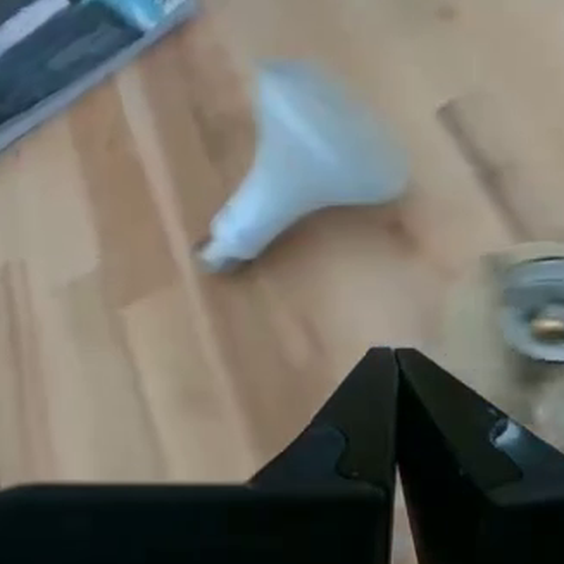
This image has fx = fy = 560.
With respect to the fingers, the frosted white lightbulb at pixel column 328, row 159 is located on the left.
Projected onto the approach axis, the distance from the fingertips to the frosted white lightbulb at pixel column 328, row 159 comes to 0.165m.
